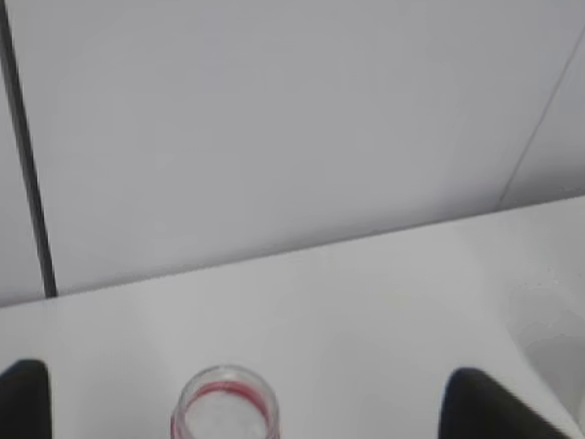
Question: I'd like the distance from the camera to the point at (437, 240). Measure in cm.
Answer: 56.9 cm

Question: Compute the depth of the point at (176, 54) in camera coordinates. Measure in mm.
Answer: 364 mm

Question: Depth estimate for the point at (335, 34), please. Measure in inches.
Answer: 15.7 in

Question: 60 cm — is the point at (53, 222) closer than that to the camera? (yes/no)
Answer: yes

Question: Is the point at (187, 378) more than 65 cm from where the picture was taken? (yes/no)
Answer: no

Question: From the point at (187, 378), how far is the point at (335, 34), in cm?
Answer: 23.9 cm

